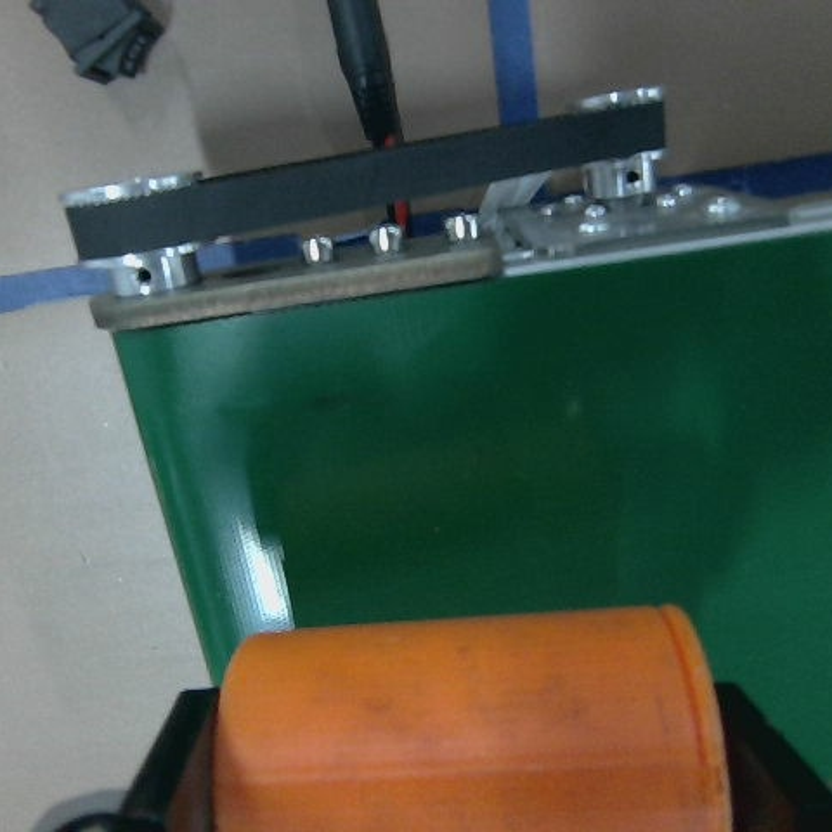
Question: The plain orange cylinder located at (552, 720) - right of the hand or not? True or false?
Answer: True

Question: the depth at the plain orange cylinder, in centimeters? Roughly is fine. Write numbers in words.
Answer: Thirteen centimetres

